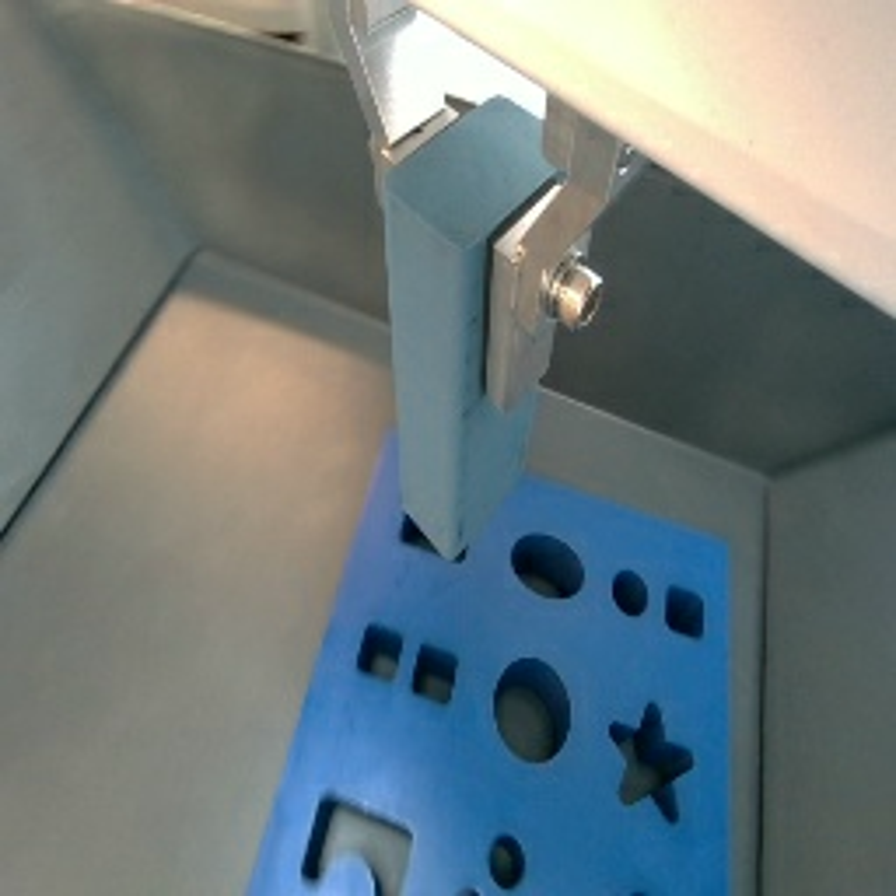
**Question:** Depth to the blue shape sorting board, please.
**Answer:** Approximately 34.3 centimeters

